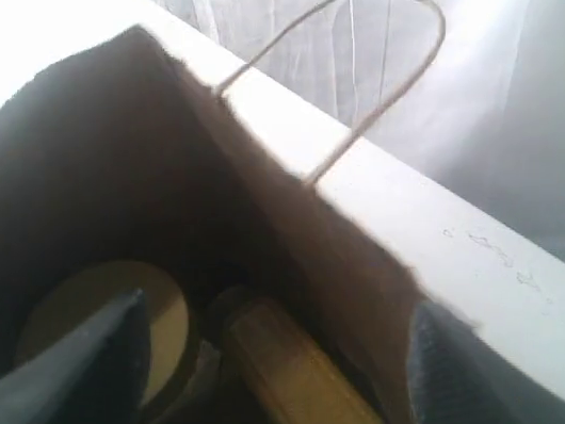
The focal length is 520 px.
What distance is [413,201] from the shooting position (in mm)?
502

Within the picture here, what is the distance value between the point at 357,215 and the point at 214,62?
0.305m

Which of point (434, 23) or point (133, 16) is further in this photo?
point (133, 16)

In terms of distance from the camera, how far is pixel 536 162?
51.2 centimetres

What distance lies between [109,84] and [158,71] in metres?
0.025

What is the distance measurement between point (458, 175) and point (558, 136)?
5.14 inches

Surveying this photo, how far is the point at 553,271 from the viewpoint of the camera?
44.4 centimetres

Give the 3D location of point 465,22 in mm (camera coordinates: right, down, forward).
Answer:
(169, -175, 485)

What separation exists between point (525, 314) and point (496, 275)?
0.039 metres

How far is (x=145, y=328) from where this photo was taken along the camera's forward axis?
11.3 cm

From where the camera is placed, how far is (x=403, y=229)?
48.5cm

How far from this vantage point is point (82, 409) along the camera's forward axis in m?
0.081

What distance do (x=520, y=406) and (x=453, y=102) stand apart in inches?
19.97

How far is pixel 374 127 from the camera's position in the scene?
2.198 ft

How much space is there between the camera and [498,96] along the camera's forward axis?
49.9 centimetres

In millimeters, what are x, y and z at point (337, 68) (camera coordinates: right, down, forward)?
(73, -190, 690)

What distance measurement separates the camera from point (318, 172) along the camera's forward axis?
0.538 m

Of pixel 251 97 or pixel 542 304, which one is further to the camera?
pixel 251 97

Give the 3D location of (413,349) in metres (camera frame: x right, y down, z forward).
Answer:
(0.028, 0.029, 0.114)

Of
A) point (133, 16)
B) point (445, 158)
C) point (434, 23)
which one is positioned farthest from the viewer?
point (133, 16)

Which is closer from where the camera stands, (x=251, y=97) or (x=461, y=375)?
(x=461, y=375)

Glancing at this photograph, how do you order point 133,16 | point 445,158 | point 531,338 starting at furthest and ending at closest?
point 133,16
point 445,158
point 531,338

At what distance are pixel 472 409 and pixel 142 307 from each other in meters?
0.064
